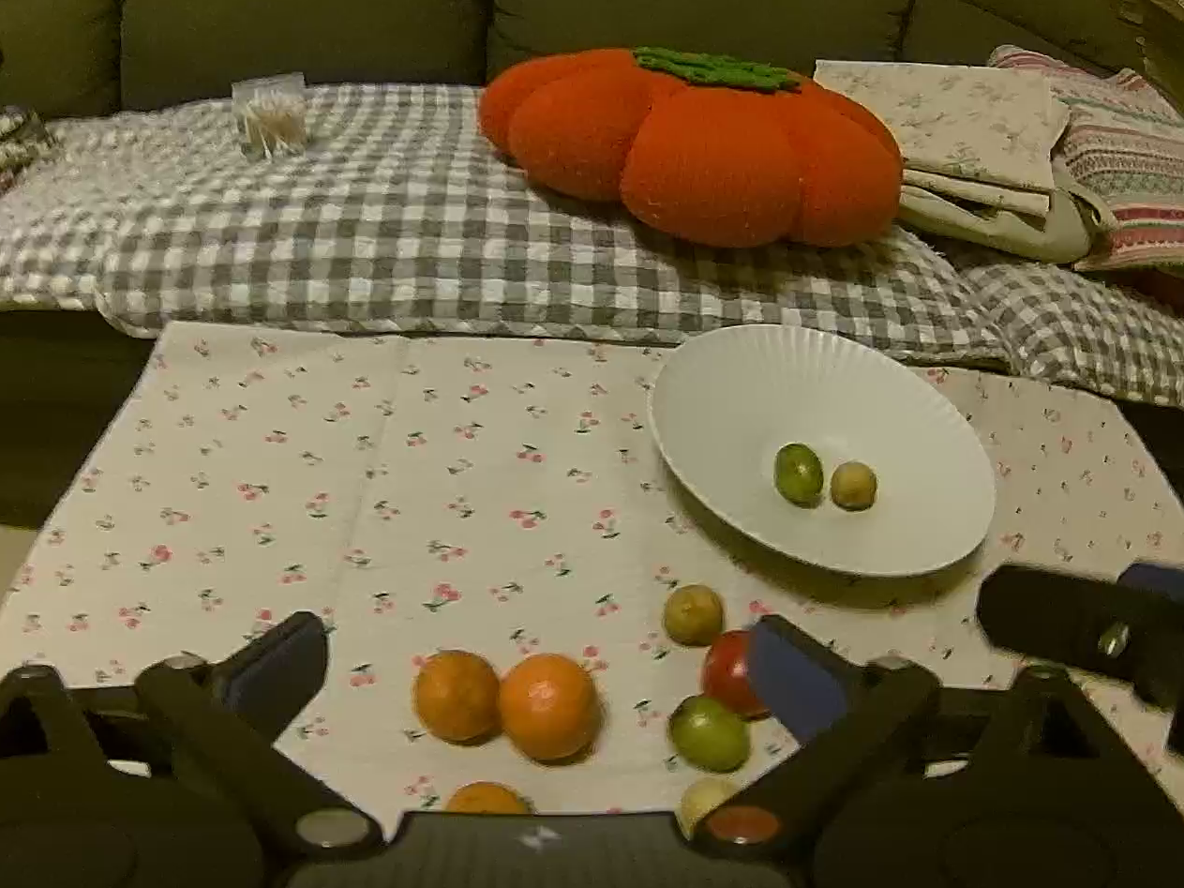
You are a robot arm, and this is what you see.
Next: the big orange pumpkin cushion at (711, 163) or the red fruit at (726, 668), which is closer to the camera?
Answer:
red fruit
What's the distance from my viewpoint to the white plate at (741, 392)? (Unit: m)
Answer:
0.423
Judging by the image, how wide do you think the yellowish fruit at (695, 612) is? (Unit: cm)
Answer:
2.8
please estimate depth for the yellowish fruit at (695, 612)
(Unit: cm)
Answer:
30.1
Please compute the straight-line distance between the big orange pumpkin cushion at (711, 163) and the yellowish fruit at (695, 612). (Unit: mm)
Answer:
301
